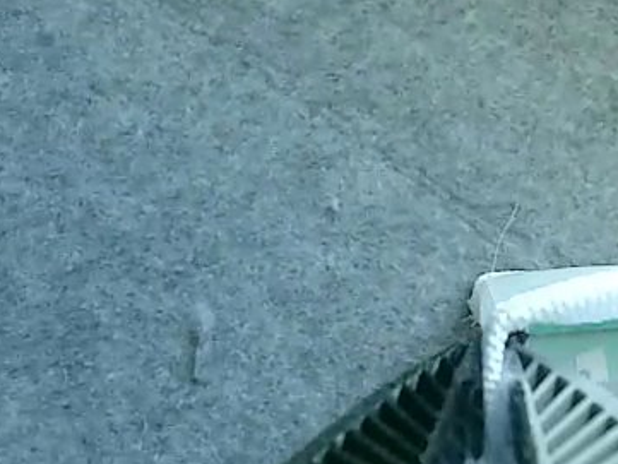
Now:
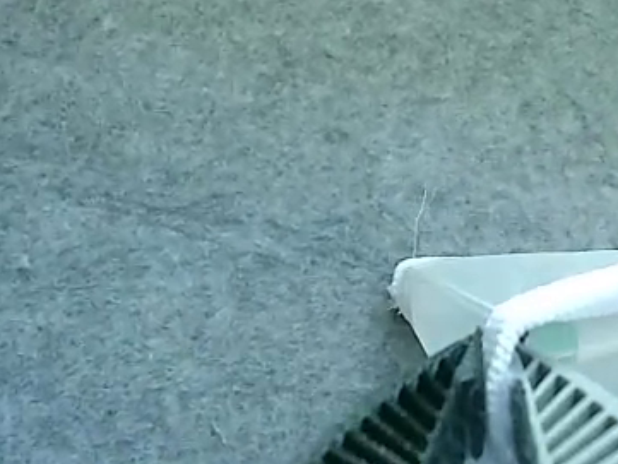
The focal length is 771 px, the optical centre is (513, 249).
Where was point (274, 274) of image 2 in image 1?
hidden
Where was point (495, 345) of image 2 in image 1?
moved
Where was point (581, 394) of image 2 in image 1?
on the gripper
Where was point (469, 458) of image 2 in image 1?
on the gripper
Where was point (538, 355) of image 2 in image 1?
on the gripper
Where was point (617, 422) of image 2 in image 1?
on the gripper
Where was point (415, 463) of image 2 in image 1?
on the gripper
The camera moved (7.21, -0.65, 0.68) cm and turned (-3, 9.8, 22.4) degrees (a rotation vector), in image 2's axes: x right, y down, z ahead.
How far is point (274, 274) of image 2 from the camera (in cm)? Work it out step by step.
Same point in image 1: hidden, so can't triangulate
Depth ≈ 33.6 cm
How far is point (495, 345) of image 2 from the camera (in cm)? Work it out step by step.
Same point in image 1: it moved, so can't triangulate
Depth ≈ 12.0 cm
